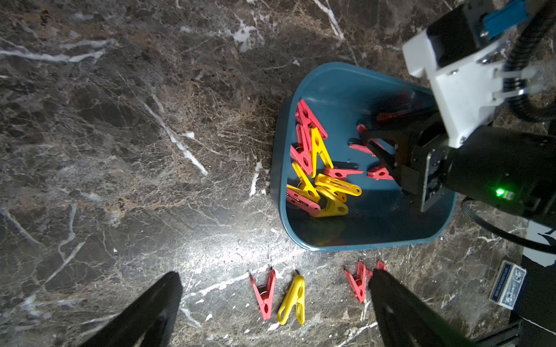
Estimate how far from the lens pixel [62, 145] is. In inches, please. Around 6.5 inches.
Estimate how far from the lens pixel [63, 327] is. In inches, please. Around 7.1 inches.
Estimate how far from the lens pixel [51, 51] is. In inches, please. Around 6.2 inches.
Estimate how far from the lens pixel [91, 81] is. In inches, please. Around 6.6 inches.
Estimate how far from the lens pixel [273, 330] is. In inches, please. Around 10.2 inches.
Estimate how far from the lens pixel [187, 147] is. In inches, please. Around 7.8 inches.
